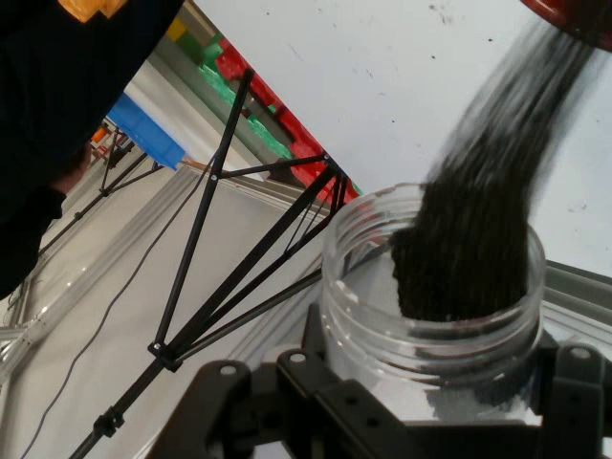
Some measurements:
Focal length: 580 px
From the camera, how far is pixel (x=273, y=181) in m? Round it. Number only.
1.7
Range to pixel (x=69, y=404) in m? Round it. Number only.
1.9
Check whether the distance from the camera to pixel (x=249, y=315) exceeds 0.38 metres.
Yes
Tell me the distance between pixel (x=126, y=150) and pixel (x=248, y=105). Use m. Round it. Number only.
2.4
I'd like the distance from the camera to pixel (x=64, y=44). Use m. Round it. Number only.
0.8
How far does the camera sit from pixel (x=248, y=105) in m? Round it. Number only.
1.1
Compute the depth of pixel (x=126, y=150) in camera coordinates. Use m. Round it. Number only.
3.3
